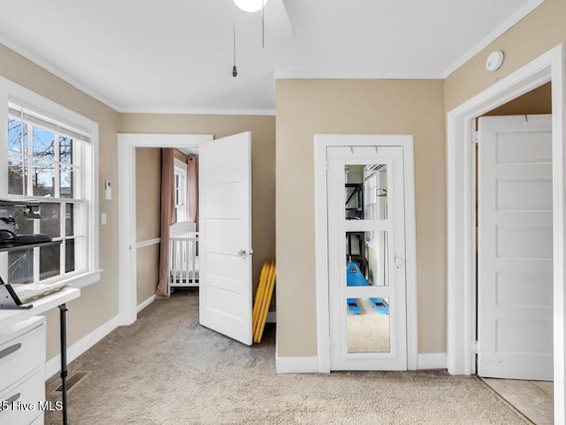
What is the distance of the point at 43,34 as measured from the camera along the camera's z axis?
1989 millimetres

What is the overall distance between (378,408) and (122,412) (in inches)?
67.2

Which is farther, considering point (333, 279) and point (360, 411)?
point (333, 279)

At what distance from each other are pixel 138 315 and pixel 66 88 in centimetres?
264

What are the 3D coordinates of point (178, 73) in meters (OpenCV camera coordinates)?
(-0.89, -1.18, 2.54)

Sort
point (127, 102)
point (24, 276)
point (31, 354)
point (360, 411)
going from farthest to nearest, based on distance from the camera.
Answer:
point (127, 102)
point (24, 276)
point (360, 411)
point (31, 354)

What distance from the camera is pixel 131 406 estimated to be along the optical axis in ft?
6.72

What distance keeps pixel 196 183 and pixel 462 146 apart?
4.86m

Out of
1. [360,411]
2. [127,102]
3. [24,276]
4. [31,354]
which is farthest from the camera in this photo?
[127,102]

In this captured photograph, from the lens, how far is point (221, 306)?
317 cm

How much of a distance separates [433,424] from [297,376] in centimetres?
99

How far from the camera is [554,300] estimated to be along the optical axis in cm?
149

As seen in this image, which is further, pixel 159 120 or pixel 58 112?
pixel 159 120

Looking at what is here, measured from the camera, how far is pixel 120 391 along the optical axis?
2.22 m

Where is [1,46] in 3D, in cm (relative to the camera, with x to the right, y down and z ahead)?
(-188, -111, 202)

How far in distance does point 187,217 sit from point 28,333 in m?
4.44

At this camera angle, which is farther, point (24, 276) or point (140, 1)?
point (24, 276)

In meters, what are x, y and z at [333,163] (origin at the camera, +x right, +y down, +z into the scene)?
(0.42, -0.40, 2.45)

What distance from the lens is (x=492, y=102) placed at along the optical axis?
79.0 inches

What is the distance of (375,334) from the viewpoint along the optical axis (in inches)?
97.2

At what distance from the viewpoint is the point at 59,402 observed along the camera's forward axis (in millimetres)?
2085

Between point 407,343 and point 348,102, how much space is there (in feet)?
6.83

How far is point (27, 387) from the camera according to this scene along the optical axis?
1.54 m
